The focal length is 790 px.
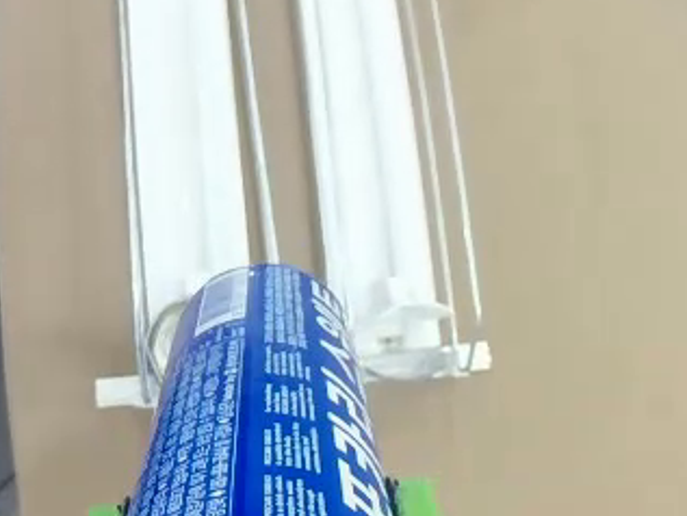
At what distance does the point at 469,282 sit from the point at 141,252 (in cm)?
21.0

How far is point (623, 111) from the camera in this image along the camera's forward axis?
21.56 inches

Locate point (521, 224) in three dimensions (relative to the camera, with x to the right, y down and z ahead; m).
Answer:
(0.120, -0.023, 0.522)

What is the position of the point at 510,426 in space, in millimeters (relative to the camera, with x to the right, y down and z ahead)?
(111, 108, 503)

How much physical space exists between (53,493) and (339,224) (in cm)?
24.6

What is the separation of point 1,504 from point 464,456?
41.59 inches

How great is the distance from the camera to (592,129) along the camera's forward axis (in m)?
0.541

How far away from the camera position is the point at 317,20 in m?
0.511

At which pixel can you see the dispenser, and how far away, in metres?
[347, 83], 0.508 metres

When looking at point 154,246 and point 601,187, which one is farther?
point 601,187

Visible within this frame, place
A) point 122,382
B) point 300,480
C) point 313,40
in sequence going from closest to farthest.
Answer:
point 300,480
point 122,382
point 313,40

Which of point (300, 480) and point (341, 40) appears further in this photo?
point (341, 40)

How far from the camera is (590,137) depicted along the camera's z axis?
0.540m

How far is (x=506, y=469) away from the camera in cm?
49.9

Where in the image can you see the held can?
(261, 432)

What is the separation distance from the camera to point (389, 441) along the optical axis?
0.488 meters

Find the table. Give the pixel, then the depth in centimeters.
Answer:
(662, 191), 54.5 centimeters

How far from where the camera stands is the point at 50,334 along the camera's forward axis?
1.509 feet

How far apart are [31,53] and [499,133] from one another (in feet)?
1.044

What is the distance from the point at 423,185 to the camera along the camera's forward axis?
0.512 m
